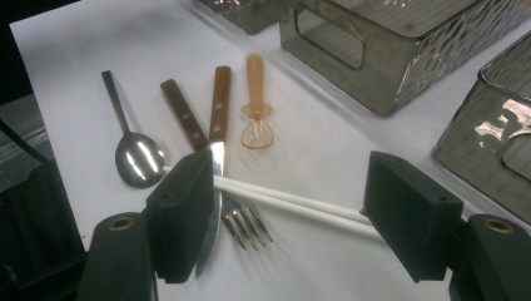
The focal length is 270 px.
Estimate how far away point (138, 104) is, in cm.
27.6
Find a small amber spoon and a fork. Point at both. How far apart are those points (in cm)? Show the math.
Small amber spoon: pixel (257, 136), depth ≈ 23.7 cm
Fork: pixel (242, 221), depth ≈ 19.2 cm
Gap across the image ≈ 6.3 cm
Depth gap = 23.7 - 19.2 = 4.5 cm
Total distance = sqrt(gap across the image^2 + depth gap^2) = sqrt(6.3^2 + 4.5^2) = 7.7 cm
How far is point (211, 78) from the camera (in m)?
0.289
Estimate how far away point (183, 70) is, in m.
0.302
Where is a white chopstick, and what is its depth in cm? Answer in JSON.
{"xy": [336, 216], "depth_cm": 18.8}
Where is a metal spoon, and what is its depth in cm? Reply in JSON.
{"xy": [139, 157], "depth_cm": 22.3}
